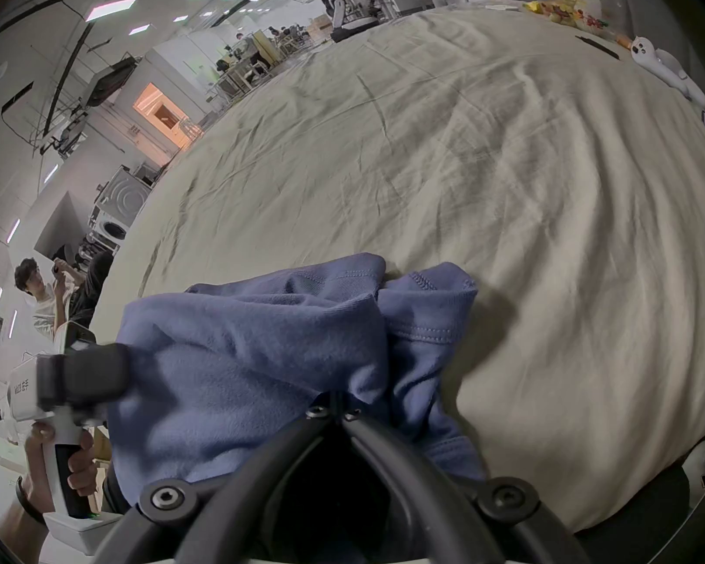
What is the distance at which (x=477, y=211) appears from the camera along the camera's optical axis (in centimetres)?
11.9

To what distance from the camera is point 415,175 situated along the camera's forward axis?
14.9 centimetres

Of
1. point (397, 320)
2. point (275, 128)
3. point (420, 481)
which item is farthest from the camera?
point (275, 128)

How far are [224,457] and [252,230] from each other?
178 millimetres

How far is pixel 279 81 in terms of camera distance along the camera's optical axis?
56.7 centimetres

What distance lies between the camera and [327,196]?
177 mm

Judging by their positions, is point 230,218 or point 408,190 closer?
point 408,190

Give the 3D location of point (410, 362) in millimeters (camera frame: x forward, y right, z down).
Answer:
(94, 23, 32)

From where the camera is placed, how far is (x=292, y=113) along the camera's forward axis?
31.6 centimetres

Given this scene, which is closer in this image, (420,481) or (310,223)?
(420,481)

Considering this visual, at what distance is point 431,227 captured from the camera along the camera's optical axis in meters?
0.13

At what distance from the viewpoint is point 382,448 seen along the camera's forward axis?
65 mm

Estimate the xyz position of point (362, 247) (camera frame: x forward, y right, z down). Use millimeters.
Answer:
(140, 6, -20)

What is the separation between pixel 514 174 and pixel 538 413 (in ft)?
0.41

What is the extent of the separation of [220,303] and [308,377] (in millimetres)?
56

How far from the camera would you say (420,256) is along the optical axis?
121mm

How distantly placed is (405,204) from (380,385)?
10.2 cm

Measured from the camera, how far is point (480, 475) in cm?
6.7

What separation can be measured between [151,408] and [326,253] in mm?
160

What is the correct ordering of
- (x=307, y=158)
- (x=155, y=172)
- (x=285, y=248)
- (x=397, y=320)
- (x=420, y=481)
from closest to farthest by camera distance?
(x=420, y=481), (x=397, y=320), (x=285, y=248), (x=307, y=158), (x=155, y=172)

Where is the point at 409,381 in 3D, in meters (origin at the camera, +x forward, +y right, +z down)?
(0.091, 0.023, 0.039)

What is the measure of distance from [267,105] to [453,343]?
58.2 cm
